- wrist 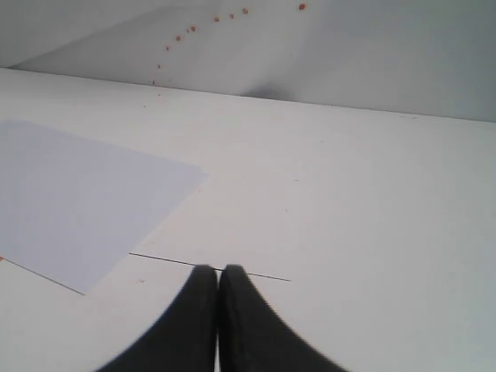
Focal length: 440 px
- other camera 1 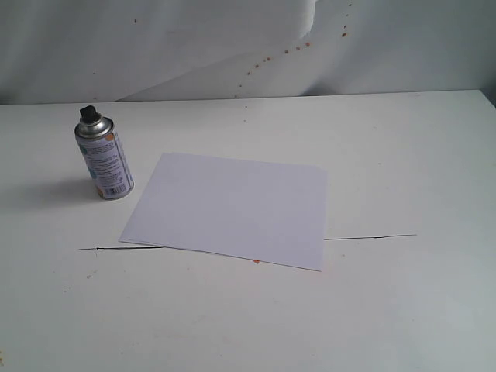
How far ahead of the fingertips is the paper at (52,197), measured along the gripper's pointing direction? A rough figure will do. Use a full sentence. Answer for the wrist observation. The approach-axis offset between the TCP and the paper at (52,197) is 32 cm.
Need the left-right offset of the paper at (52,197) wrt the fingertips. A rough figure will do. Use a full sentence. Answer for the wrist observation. Compared with the fingertips, the paper at (52,197) sits off to the side by 16 cm left.
